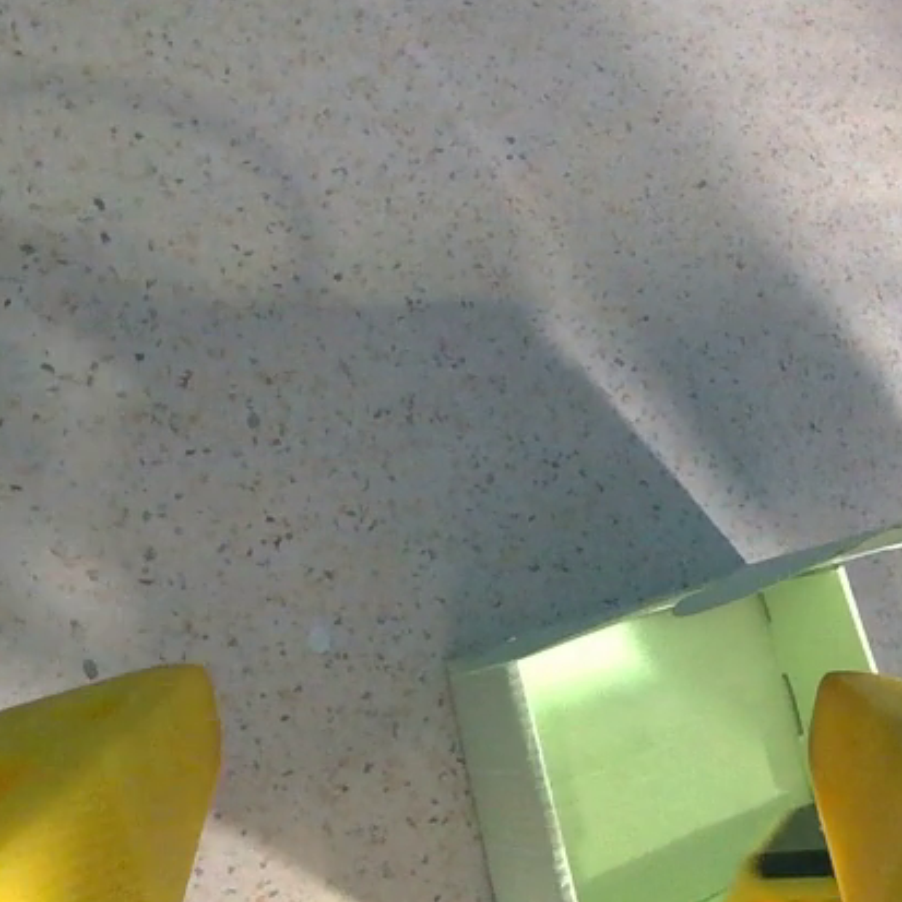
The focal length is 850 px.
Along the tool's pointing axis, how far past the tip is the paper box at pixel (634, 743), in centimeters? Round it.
15 centimeters in the pointing direction.
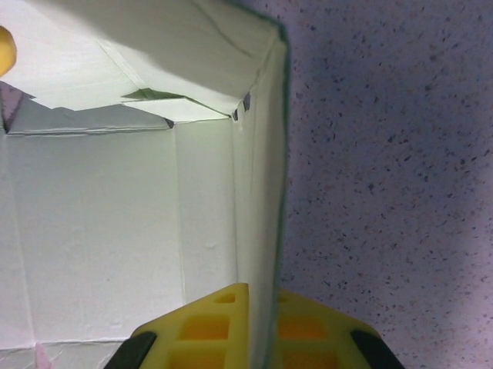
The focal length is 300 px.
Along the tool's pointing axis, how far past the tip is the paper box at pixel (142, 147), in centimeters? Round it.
10 centimeters in the pointing direction.
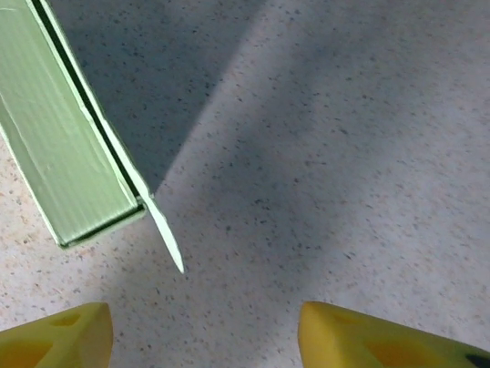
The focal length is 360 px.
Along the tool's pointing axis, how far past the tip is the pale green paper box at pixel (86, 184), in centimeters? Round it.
7 centimeters in the pointing direction.
